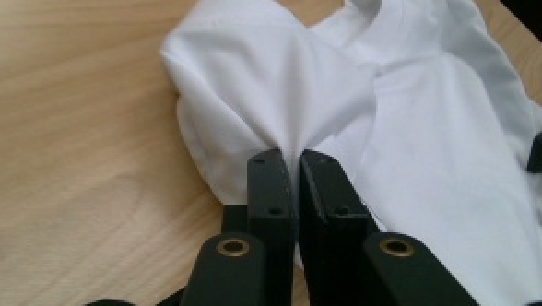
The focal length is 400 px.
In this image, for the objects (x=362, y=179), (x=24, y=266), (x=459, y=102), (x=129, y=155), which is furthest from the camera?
(x=459, y=102)

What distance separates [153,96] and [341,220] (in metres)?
0.095

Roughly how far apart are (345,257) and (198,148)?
66 millimetres

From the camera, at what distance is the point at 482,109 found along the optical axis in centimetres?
21.2

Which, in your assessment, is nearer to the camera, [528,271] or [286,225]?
[286,225]

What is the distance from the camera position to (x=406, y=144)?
18.2cm

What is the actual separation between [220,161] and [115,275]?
0.139 feet

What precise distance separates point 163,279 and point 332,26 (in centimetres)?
16.0

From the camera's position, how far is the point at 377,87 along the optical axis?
0.197 metres

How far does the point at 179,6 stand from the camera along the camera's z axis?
17.5 centimetres

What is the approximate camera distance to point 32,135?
0.116 metres

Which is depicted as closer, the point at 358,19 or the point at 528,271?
the point at 528,271

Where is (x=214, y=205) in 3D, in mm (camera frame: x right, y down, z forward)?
(-19, 17, 131)

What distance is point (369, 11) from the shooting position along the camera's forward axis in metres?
0.220

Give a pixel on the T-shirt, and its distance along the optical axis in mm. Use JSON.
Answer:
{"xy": [270, 96], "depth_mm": 113}

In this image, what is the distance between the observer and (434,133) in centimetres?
19.1

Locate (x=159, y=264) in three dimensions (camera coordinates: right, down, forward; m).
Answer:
(-0.032, 0.032, 0.114)

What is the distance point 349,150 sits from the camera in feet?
0.433
